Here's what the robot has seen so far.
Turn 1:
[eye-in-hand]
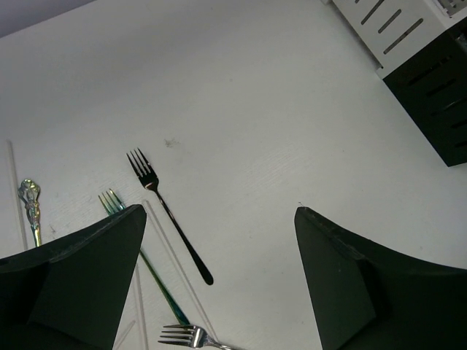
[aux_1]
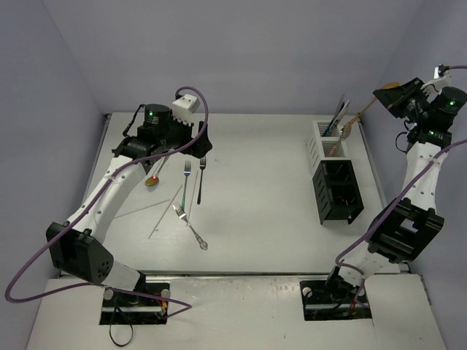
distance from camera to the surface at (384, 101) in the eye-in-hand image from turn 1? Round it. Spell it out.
Forty-nine centimetres
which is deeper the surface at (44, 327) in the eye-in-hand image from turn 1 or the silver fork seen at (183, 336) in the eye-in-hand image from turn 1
The silver fork seen at (183, 336) in the eye-in-hand image from turn 1
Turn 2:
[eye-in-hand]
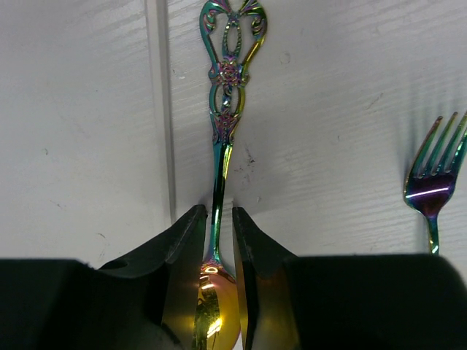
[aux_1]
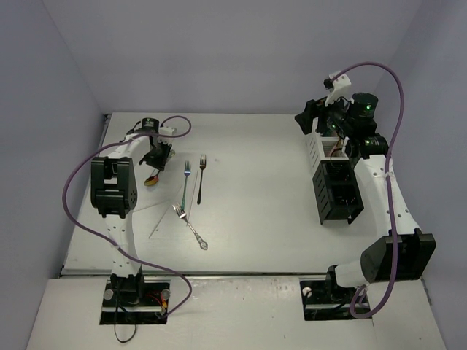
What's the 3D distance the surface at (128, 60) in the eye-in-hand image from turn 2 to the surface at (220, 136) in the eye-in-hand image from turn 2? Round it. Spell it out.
Five centimetres
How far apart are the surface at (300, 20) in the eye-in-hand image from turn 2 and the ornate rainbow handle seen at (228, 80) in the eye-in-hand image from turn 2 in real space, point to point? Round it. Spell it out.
Three centimetres
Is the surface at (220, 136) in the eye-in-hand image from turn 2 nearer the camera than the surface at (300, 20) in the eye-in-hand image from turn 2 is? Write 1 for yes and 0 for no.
0
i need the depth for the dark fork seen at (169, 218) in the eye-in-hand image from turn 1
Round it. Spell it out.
Forty centimetres
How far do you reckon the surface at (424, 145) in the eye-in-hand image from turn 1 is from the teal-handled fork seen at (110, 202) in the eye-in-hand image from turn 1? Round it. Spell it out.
Fifty-two centimetres
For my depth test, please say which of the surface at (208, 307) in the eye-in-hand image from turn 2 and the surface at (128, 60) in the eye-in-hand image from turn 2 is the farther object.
The surface at (208, 307) in the eye-in-hand image from turn 2
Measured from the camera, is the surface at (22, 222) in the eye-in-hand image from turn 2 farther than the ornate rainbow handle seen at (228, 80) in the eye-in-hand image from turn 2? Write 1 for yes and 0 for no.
1
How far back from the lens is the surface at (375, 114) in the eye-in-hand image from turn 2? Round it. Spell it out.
Twelve centimetres
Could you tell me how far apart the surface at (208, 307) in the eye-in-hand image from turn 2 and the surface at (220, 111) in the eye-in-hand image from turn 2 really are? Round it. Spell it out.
Ten centimetres
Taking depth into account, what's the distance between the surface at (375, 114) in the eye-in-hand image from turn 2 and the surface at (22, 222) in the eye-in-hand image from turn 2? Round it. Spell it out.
Nineteen centimetres
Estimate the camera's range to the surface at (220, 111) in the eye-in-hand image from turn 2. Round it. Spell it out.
Twelve centimetres
